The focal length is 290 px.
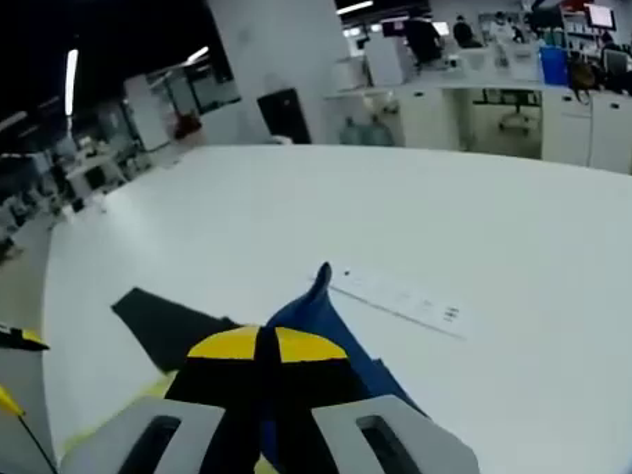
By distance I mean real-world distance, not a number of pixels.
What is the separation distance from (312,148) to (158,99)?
16.038 ft

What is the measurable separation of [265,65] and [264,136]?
1221 mm

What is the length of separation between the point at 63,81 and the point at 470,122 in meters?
6.099

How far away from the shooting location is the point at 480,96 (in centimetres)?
360.2

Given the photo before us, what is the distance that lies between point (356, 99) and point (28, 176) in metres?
5.660

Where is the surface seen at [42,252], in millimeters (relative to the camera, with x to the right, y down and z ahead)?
(-1346, 139, 994)

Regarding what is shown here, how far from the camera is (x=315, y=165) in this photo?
1.005 m

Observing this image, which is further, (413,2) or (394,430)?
(413,2)

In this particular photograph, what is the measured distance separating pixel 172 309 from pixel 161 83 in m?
5.511

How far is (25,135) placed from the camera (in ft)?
9.974

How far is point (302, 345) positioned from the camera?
3.74 inches

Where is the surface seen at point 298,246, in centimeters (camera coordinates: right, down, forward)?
(-3.7, 1.9, 62.5)

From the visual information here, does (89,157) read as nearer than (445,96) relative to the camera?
No

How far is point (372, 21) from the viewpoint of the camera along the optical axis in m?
4.677

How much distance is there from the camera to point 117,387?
0.364m

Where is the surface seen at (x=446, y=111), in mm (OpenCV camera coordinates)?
(1049, -915, 1961)

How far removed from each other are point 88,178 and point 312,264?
5353 millimetres

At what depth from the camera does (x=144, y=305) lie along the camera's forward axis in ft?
1.785

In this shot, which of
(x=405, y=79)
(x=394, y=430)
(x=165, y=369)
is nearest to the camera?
(x=394, y=430)

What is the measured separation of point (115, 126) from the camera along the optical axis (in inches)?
165.65

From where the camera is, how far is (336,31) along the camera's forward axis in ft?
9.230

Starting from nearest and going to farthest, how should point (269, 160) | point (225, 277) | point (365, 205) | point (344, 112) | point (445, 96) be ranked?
point (225, 277) < point (365, 205) < point (269, 160) < point (445, 96) < point (344, 112)

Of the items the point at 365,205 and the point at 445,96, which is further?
the point at 445,96
